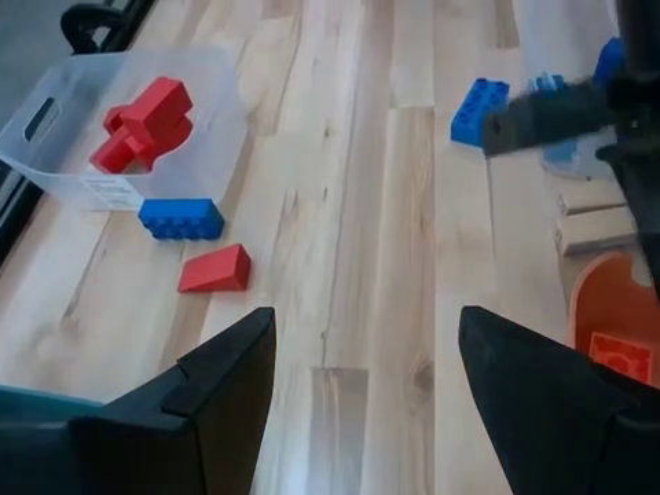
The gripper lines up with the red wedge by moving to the left.
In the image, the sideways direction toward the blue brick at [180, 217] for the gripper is left.
